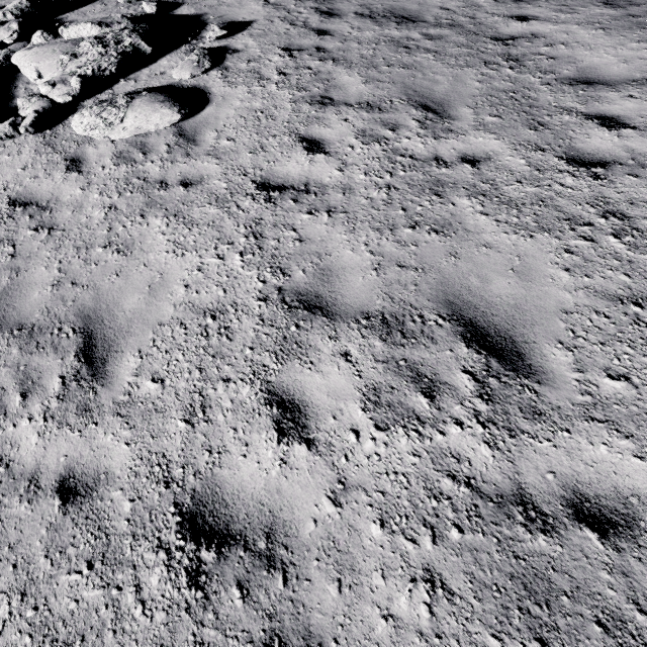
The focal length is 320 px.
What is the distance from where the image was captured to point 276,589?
7.32 feet

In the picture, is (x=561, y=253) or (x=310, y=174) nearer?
(x=561, y=253)

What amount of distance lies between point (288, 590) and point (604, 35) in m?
9.45

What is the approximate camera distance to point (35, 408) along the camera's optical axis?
3.34m

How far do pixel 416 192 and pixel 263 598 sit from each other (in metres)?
4.43

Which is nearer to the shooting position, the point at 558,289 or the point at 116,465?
the point at 116,465

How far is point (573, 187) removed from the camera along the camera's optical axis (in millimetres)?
3912

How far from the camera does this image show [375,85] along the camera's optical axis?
5621 mm

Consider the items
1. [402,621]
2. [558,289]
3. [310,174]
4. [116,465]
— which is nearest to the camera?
[402,621]

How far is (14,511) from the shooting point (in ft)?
9.24

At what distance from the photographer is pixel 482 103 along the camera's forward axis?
507 cm

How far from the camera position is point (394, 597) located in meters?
2.11

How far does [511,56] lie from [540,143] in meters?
2.90

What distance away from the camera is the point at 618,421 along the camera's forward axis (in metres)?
2.46

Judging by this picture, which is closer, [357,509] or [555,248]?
[357,509]

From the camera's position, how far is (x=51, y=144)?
19.5 feet

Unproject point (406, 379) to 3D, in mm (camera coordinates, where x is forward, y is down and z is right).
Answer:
(2883, 500, 743)

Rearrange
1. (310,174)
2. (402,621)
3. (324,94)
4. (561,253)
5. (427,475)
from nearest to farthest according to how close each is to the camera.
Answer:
(402,621) → (427,475) → (561,253) → (310,174) → (324,94)

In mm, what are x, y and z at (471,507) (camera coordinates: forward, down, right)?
(2328, 1328, 1066)

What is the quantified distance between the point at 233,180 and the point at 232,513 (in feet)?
14.3

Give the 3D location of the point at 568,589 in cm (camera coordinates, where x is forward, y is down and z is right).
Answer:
(201, 166, 152)

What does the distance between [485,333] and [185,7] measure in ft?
37.1

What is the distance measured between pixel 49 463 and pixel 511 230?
5.27m
